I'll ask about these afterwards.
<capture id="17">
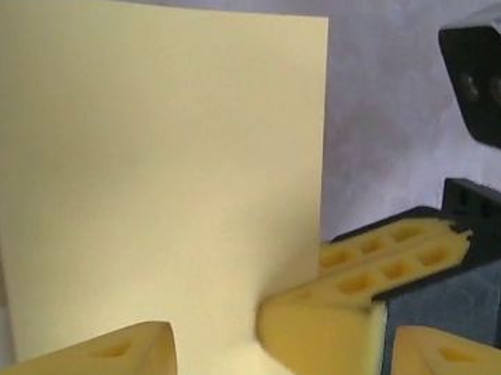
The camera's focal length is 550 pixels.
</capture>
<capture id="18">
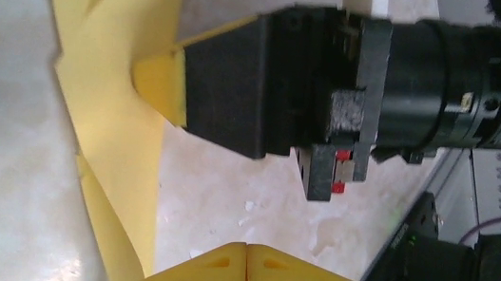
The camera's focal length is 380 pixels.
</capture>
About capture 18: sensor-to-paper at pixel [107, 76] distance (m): 0.167
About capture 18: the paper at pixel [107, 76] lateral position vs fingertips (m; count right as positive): -0.062
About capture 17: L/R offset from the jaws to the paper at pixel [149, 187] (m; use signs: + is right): -0.032
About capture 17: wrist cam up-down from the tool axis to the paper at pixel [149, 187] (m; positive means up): 0.006
